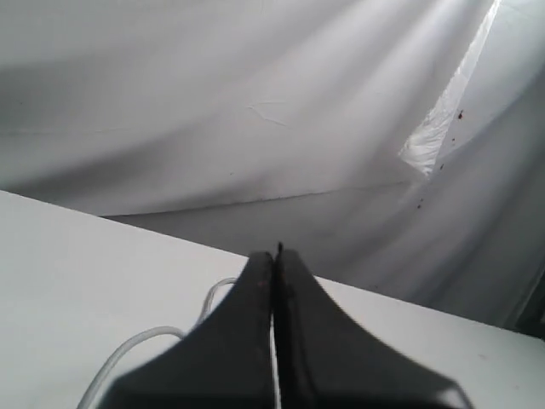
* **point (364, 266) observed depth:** 121.9cm
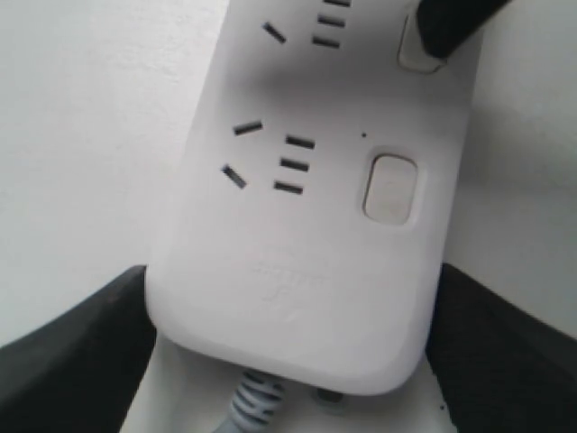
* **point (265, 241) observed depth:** 10.9cm
